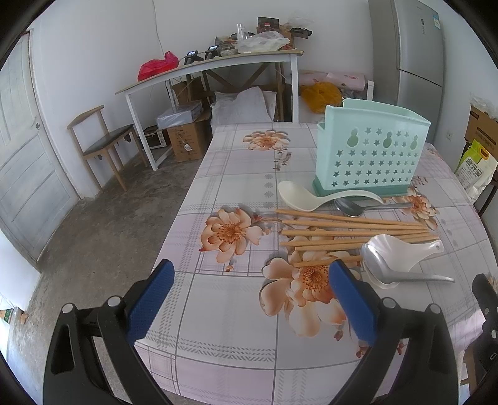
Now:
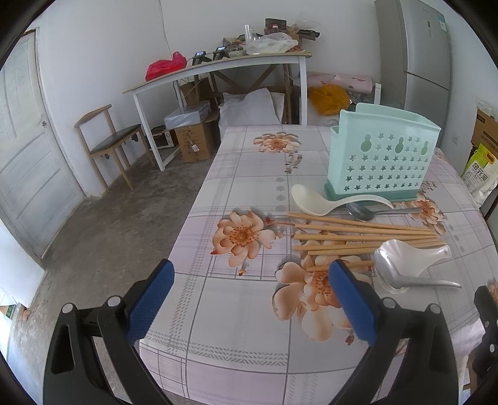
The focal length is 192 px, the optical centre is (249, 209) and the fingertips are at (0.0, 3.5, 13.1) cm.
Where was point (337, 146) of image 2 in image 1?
[324, 141]
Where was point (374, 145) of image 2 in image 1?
[361, 140]
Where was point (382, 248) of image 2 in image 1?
[370, 243]
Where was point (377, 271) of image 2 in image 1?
[365, 266]
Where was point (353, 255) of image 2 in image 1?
[342, 251]
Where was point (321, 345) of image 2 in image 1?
[309, 341]
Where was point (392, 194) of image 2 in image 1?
[381, 189]
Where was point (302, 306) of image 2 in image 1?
[289, 302]
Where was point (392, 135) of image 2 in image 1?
[379, 129]
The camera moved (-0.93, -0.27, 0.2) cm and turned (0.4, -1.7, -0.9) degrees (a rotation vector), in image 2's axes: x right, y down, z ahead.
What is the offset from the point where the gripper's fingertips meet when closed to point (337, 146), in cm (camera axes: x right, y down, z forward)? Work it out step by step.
Match in image 1: (324, 141)
Lens distortion: too large to triangulate
Estimated depth ≈ 22.0 cm
Right of the camera ≈ 11.4 cm
Down from the camera ≈ -8.2 cm
Offset = (right, down, depth) − fingertips = (11.4, -8.2, 22.0) − (0.0, 3.5, 13.1) = (11.4, -11.7, 8.9) cm
Between the fingers? no
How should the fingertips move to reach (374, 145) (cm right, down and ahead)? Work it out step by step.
Match in image 1: (361, 140)
Lens distortion: too large to triangulate
Estimated depth ≈ 19.6 cm
Right of the camera ≈ 15.9 cm
Down from the camera ≈ -8.1 cm
Offset = (right, down, depth) − fingertips = (15.9, -8.1, 19.6) − (0.0, 3.5, 13.1) = (15.9, -11.6, 6.5) cm
Between the fingers? no
